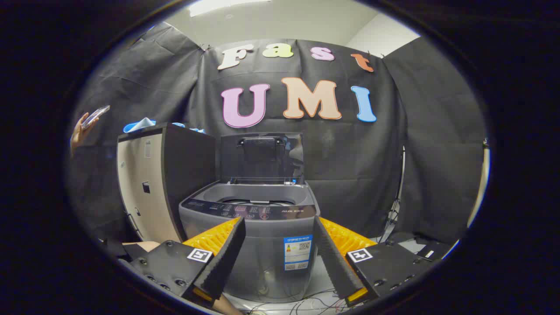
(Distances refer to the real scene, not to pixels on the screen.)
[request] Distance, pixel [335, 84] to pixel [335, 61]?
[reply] They're about 26.9 cm apart.
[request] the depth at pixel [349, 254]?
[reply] 6.3 cm or so.
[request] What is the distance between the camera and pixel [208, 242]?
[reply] The camera is 8.3 cm from pixel [208, 242].
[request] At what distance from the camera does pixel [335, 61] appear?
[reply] Close to 70.3 cm.
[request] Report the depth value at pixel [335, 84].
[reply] The depth is 70.6 cm.
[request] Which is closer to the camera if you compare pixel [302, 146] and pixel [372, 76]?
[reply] Going with pixel [302, 146].
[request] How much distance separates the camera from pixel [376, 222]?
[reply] Pixel [376, 222] sits about 81.4 cm away.
